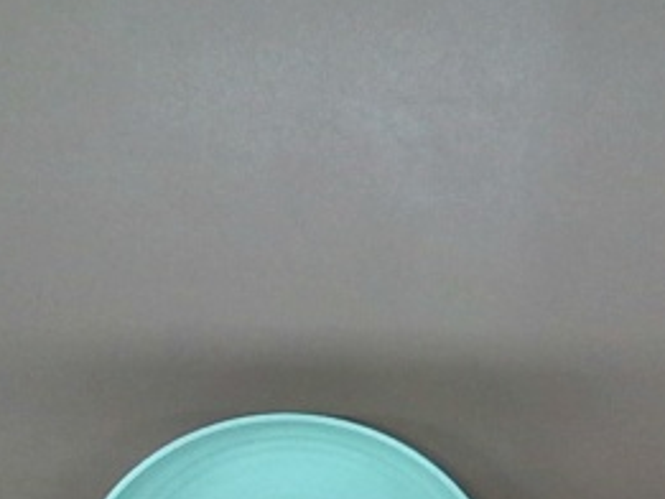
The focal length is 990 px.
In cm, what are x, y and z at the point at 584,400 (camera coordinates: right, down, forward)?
(11.3, 6.8, 43.3)

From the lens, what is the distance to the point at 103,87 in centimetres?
43.9

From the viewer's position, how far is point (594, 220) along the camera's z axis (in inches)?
16.97

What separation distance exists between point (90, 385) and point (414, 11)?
216mm

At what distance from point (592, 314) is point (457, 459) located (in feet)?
0.290

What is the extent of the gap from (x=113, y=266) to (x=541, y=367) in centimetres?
19.4

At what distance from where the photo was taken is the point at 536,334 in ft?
1.422

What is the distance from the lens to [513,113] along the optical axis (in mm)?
431

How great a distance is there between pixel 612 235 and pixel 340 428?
146 millimetres

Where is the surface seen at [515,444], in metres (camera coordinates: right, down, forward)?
(0.083, 0.088, 0.435)

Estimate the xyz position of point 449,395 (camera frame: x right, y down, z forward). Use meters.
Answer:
(0.053, 0.066, 0.436)

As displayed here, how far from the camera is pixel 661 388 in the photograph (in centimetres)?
43.1

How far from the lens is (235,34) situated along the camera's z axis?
1.430 ft

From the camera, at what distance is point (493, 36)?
1.414 ft

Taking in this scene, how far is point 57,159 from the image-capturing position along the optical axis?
1.446ft

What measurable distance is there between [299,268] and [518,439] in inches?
4.89

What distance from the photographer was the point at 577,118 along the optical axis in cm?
43.0

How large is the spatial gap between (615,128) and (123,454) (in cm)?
26.1
